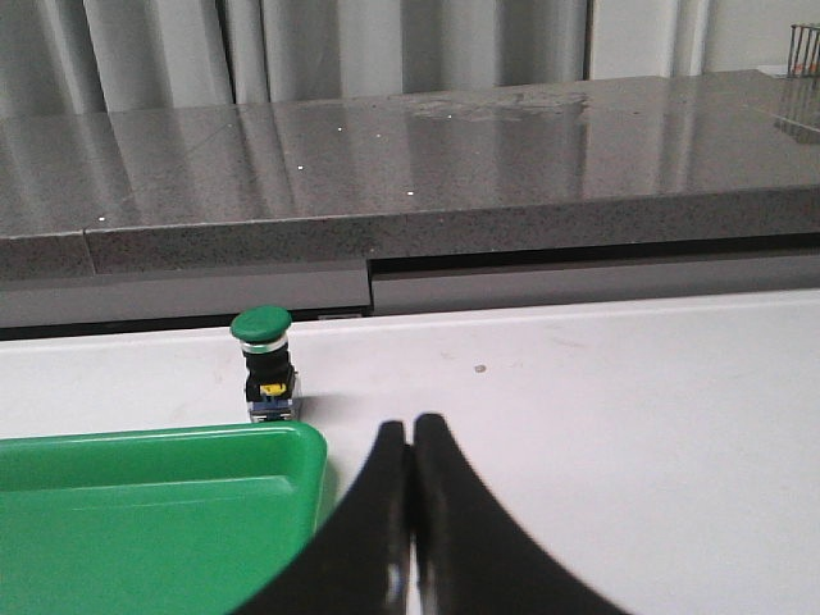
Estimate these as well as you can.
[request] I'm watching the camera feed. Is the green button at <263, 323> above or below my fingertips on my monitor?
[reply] The green button at <263, 323> appears above the fingertips in the camera image.
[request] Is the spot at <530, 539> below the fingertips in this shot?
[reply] Yes.
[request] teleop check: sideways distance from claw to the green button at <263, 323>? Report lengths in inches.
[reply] 3.7 in to the left, approximately.
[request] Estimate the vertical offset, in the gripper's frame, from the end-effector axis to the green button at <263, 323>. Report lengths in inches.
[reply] It's 3.4 in down in the gripper's frame.
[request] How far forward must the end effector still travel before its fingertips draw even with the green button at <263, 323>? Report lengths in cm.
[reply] Approx. 26.7 cm.
